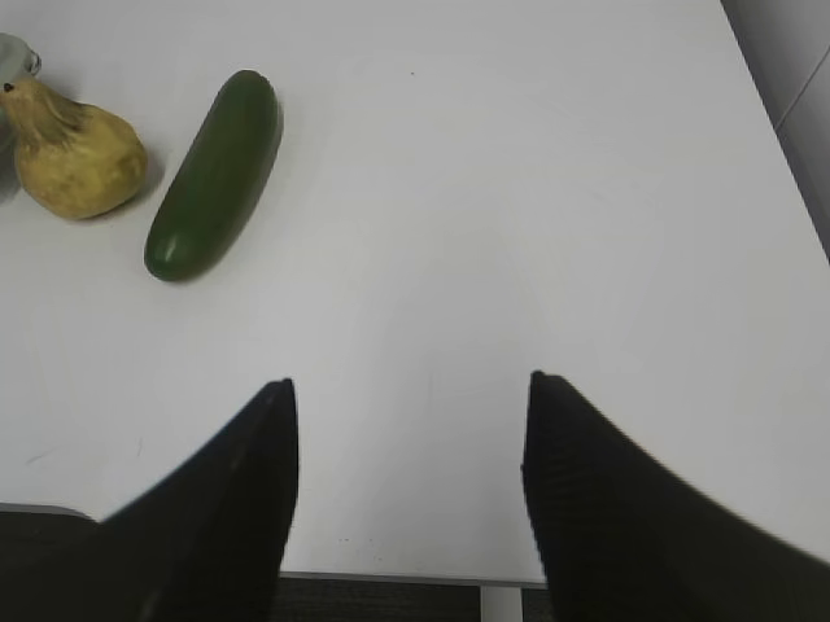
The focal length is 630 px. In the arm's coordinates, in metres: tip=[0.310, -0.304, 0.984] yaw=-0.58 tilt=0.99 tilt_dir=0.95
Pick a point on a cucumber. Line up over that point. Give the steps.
Cucumber: at (212, 197)
Going straight down, the gripper lands at: (374, 586)
Offset right in the picture ~ -0.104 m
Offset up in the picture ~ 0.216 m
Picture right, in the arm's axes = (cos(yaw), sin(yaw)) = (cos(-0.58), sin(-0.58)) = (0.836, -0.548)
Picture up, in the arm's axes = (-sin(yaw), cos(yaw)) = (0.548, 0.836)
Move = offset right * picture right + offset up * picture up = -0.104 * (0.836, -0.548) + 0.216 * (0.548, 0.836) = (0.031, 0.238) m
Goal = tip + move = (0.310, -0.304) + (0.031, 0.238) = (0.341, -0.066) m
Distance to move = sqrt(0.031**2 + 0.238**2) = 0.240 m
Lined up to begin with (within 0.02 m)? 0.240 >= 0.02, so no
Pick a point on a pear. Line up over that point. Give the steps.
Pear: at (79, 156)
Going straight down, the gripper lands at: (374, 586)
Offset right in the picture ~ -0.180 m
Offset up in the picture ~ 0.229 m
Picture right, in the arm's axes = (cos(yaw), sin(yaw)) = (cos(-0.58), sin(-0.58)) = (0.836, -0.548)
Picture up, in the arm's axes = (-sin(yaw), cos(yaw)) = (0.548, 0.836)
Move = offset right * picture right + offset up * picture up = -0.180 * (0.836, -0.548) + 0.229 * (0.548, 0.836) = (-0.025, 0.290) m
Goal = tip + move = (0.310, -0.304) + (-0.025, 0.290) = (0.285, -0.014) m
Distance to move = sqrt((-0.025)**2 + 0.290**2) = 0.291 m
Lined up to begin with (within 0.02 m)? 0.291 >= 0.02, so no
